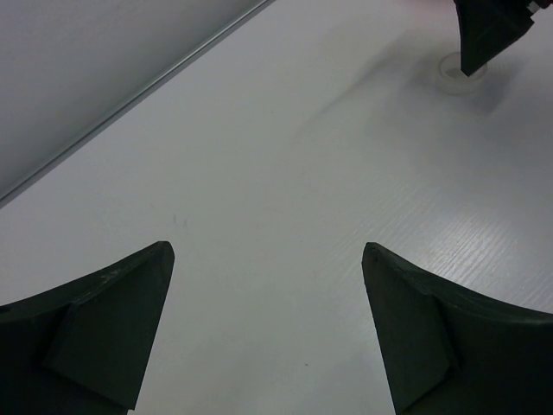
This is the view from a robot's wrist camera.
Please tell me the depth of the spot at pixel <493, 225> as seen from the camera. Give it in inches. Answer in JSON.

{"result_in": 11.8}

If you measured straight from the spot at pixel <493, 225> to the spot at pixel <491, 67> with a ruler, what would you get (inches)? Answer in JSON.

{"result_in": 7.9}

I'm wondering how far the spot at pixel <29, 149> is from the spot at pixel <260, 175>. Give it in inches. Answer in JSON.

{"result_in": 14.7}

Judging from the image, how far is the spot at pixel <182, 164> from the spot at pixel <484, 395> (inches)? Answer in JSON.

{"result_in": 15.9}

Depth reading at the spot at pixel <182, 164> (inches)? Answer in JSON.

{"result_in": 16.7}

which one is more distant the spot at pixel <387, 388> or the spot at pixel <29, 149>
Answer in JSON.

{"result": "spot at pixel <29, 149>"}

